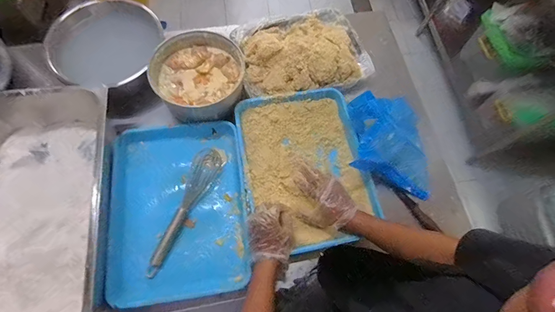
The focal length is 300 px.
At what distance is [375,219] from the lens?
0.654m

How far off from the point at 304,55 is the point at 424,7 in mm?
1655

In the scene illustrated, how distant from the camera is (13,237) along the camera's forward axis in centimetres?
66.2

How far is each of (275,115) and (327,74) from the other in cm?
18.3

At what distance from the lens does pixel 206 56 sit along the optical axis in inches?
32.06

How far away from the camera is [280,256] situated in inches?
24.42

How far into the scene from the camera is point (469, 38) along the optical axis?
172.7 cm

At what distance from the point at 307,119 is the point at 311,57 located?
0.553 ft

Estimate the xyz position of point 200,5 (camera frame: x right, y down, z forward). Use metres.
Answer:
(-0.521, -1.015, 2.044)

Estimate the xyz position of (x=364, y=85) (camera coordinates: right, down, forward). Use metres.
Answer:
(0.252, -0.204, 0.875)

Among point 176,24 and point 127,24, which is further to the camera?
point 176,24

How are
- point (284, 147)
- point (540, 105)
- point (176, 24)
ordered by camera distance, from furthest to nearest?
1. point (176, 24)
2. point (540, 105)
3. point (284, 147)

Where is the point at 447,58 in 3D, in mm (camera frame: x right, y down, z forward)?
(1017, -581, 1810)

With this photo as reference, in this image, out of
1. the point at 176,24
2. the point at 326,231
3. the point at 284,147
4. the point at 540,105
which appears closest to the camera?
the point at 326,231

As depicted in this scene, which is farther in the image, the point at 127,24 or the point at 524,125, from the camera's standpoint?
the point at 524,125

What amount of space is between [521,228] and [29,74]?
6.406ft

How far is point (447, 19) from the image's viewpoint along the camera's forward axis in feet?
5.808

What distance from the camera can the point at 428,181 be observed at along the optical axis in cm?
77.4

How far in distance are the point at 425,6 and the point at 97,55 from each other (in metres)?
2.023

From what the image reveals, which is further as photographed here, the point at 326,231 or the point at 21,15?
the point at 21,15

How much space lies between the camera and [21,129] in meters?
0.751

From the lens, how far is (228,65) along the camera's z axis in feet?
2.650

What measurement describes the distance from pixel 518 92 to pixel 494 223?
2.127ft
